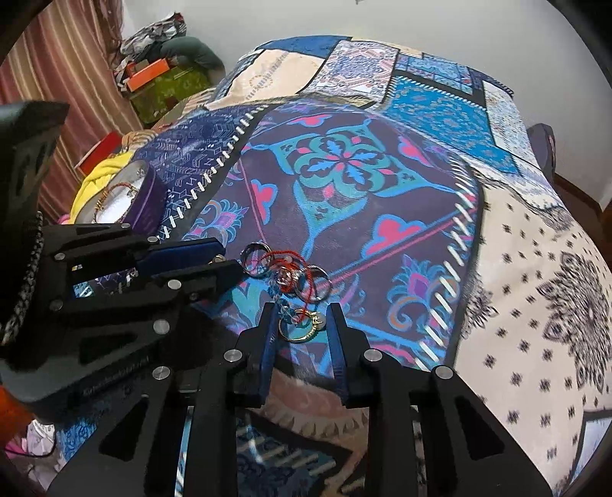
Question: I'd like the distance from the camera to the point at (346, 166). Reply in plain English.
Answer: Its depth is about 6.1 inches.

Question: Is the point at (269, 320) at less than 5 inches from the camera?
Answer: yes

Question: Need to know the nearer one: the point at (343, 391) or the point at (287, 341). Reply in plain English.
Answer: The point at (343, 391) is closer.

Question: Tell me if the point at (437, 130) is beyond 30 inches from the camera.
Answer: no

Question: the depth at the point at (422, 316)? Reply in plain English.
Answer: Depth: 4.7 inches.

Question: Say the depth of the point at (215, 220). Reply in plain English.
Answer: The depth is 6.6 inches.

